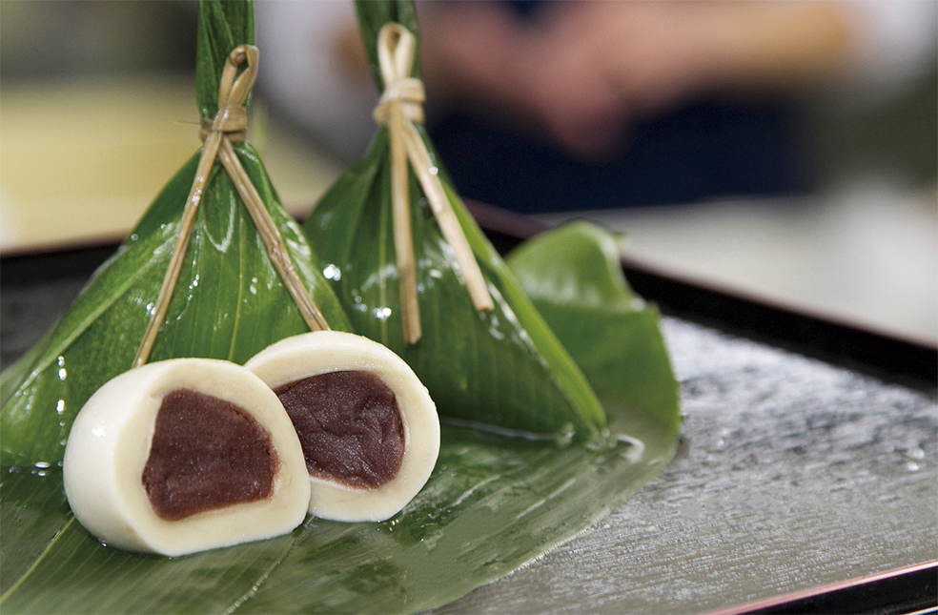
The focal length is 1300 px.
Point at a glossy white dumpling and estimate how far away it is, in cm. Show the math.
Location: (130, 446)
Edges: (63, 460), (303, 461)
Size in pixels = sqrt((303 - 63)^2 + (461 - 460)^2) = 240 px
Real size ≈ 3.9 cm
Distance = focal length * real size / size in pixels = 1300 * 3.9 / 240 = 21.1 cm
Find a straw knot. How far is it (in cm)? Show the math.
Location: (425, 171)
Edges: (388, 25), (419, 337)
Size in pixels = sqrt((419 - 388)^2 + (337 - 25)^2) = 314 px
Real size ≈ 6.3 cm
Distance = focal length * real size / size in pixels = 1300 * 6.3 / 314 = 26.1 cm
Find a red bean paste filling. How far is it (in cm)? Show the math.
Location: (206, 457)
Edges: (146, 464), (273, 447)
Size in pixels = sqrt((273 - 146)^2 + (464 - 447)^2) = 128 px
Real size ≈ 2.1 cm
Distance = focal length * real size / size in pixels = 1300 * 2.1 / 128 = 21.3 cm
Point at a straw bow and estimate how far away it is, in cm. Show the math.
Location: (247, 191)
Edges: (144, 362), (241, 45)
Size in pixels = sqrt((241 - 144)^2 + (362 - 45)^2) = 332 px
Real size ≈ 6.1 cm
Distance = focal length * real size / size in pixels = 1300 * 6.1 / 332 = 23.9 cm
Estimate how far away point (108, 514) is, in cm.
20.6
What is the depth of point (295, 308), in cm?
24.0
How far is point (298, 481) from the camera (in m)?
0.218
